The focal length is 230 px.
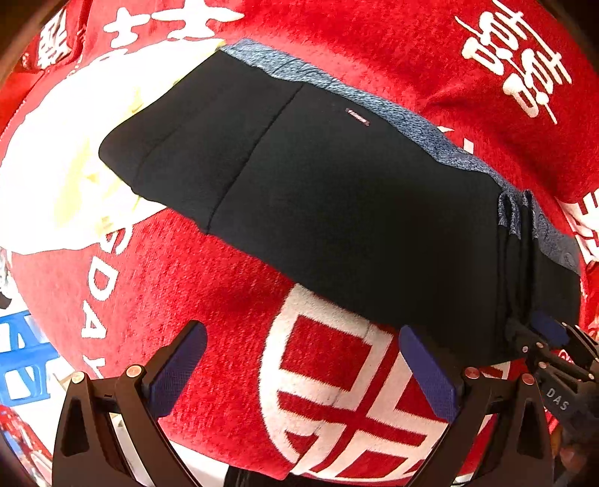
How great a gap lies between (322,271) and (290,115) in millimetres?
130

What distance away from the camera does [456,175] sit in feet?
0.646

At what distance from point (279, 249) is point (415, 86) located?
0.316 m

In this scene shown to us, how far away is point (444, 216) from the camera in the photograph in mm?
179

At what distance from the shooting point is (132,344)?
134 millimetres

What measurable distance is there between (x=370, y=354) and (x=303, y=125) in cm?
18.7

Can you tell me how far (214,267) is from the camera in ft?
0.493

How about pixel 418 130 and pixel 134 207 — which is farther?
pixel 418 130

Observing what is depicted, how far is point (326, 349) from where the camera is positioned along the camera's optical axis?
15.4 centimetres

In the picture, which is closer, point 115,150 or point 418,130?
point 115,150

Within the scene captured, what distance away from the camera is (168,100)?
0.499 ft

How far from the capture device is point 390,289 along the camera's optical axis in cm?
15.5

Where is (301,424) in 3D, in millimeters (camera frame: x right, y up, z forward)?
(0, -130, 144)

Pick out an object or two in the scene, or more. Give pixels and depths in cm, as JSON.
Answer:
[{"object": "small light label", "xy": [358, 116], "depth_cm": 18.3}, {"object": "fuzzy red blanket", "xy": [210, 270], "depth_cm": 15.0}, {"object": "black pants", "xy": [337, 195], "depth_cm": 16.1}, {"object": "round white-and-red character motif", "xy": [337, 393], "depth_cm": 15.0}]

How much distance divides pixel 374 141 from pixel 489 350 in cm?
22.9

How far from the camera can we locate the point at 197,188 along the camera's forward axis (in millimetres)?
141

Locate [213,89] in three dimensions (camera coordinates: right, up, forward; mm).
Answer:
(-80, 151, 161)
